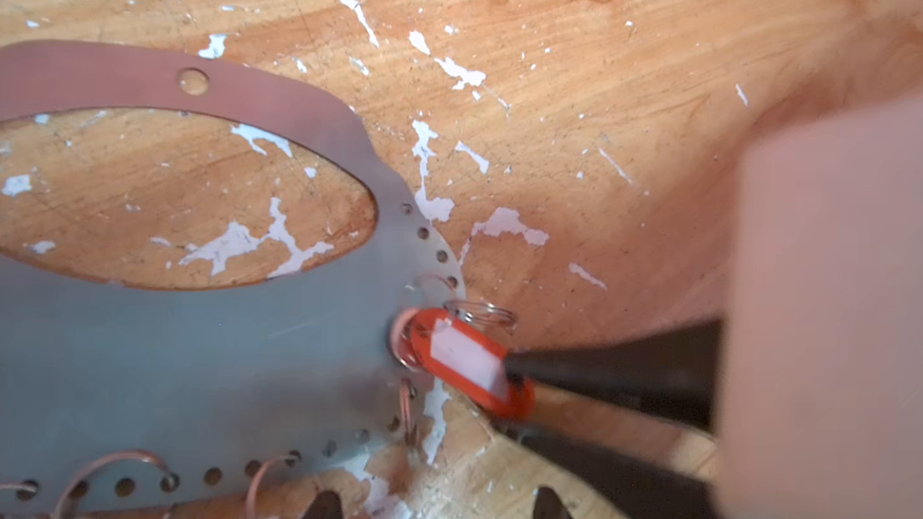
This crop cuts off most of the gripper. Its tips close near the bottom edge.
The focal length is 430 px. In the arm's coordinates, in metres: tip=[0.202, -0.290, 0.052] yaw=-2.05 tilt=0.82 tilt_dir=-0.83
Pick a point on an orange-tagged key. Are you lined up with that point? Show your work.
Orange-tagged key: pixel (460, 355)
Where the gripper would land, going straight down: (388, 484)
Error right in the picture ≈ 0.019 m
Error up in the picture ≈ 0.035 m
Picture right, in the arm's axes = (cos(yaw), sin(yaw)) = (cos(-2.05), sin(-2.05)) = (-0.461, -0.887)
Picture up, in the arm's axes = (-sin(yaw), cos(yaw)) = (0.887, -0.461)
Move = error right · picture right + error up · picture up = 0.019 · (-0.461, -0.887) + 0.035 · (0.887, -0.461) = (0.022, -0.033) m
Target = tip + move = (0.202, -0.290) + (0.022, -0.033) = (0.224, -0.323) m
Length of the move = √(0.022² + (-0.033)²) = 0.040 m
Lined up (within 0.02 m)? 0.040 ≥ 0.02, so no
